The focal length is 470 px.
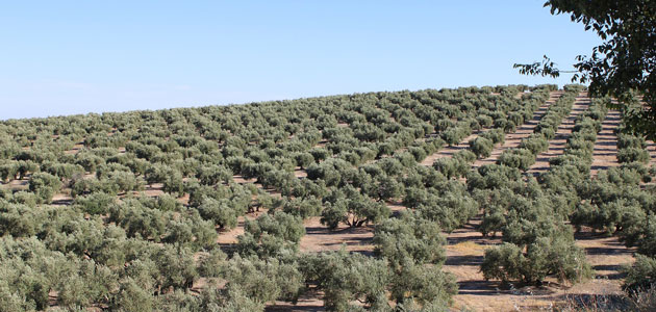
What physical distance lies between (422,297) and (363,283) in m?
1.93

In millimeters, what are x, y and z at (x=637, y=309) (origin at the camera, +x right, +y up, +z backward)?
(6011, -2980, -9125)

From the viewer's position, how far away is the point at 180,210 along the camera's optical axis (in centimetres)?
2706

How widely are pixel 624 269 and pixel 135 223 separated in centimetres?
2111

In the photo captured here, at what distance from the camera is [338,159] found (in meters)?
43.1

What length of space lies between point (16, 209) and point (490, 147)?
43.6 meters

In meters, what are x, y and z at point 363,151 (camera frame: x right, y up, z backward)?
(3.65, 0.48, -47.72)

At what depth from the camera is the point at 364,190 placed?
33.5 m

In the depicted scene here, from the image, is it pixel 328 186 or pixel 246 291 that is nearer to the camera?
pixel 246 291

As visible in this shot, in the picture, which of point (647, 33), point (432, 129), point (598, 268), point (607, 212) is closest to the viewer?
point (647, 33)

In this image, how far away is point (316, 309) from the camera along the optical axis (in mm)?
15992

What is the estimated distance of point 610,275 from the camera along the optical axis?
1906cm

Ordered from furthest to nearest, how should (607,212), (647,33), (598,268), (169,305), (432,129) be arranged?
(432,129) → (607,212) → (598,268) → (169,305) → (647,33)

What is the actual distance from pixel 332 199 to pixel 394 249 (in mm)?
11717

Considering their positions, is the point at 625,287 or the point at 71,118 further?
the point at 71,118

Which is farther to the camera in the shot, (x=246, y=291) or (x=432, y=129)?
(x=432, y=129)

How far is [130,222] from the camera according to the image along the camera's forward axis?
23.5 metres

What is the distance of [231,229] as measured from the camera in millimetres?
26453

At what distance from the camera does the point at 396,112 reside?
74.4 metres

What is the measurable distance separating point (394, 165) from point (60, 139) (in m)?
38.1

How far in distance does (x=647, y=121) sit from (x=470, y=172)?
2730 cm

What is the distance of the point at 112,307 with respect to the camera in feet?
44.8

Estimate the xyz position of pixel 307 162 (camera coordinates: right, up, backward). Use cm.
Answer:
(-197, -66, -4566)
